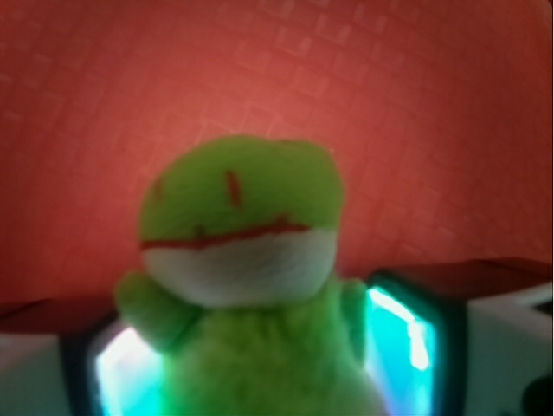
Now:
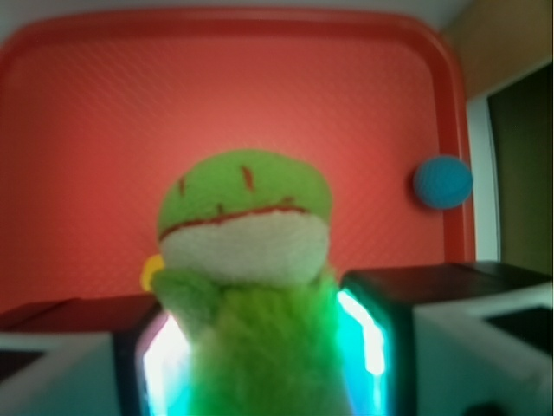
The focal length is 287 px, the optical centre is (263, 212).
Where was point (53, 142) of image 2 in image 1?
out of view
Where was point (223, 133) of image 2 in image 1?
[96, 138]
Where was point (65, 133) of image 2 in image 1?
out of view
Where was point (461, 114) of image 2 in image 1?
out of view
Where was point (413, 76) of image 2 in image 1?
out of view
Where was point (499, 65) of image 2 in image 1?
out of view
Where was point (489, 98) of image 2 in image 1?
out of view
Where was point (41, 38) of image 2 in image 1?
out of view
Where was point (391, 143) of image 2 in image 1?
[518, 19]
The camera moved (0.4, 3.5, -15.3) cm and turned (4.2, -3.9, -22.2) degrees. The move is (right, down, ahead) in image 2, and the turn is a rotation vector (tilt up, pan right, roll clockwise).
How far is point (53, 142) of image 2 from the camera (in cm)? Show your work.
Same point in image 1: out of view, so can't triangulate
Depth ≈ 21.9 cm
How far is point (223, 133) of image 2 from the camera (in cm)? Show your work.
Same point in image 1: (96, 138)
Lens distortion: small
Without the rotation = (96, 138) rotated by (-4.2, 3.9, 22.2) degrees = (158, 111)
Shift in x = 158 - 223 = -65 px
Pixels from centre = 158 - 263 = -105 px
Depth = (focal length * move right - pixels from centre * move ahead) / shift = (287 * 0.4 - (-105) * (-15.3)) / (-65) = (114.8 - 1606.5) / (-65) = -1491.7 / (-65) = 22.9 cm
